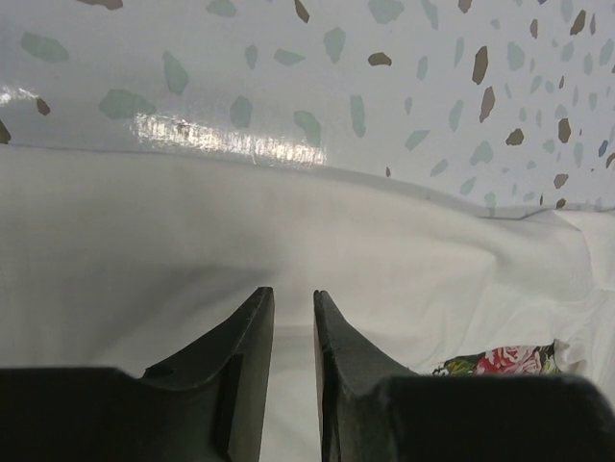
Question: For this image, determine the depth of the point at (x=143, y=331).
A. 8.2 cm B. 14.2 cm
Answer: B.

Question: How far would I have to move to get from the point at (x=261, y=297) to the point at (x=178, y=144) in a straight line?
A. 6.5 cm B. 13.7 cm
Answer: A.

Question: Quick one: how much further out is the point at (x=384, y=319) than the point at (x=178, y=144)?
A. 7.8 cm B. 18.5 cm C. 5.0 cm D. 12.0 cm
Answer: A.

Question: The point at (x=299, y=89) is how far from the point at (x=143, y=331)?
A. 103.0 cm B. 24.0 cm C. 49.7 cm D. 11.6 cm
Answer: D.

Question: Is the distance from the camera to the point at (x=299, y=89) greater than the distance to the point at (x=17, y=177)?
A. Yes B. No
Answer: A.

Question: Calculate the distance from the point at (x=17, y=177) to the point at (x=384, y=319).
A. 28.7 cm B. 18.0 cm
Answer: B.

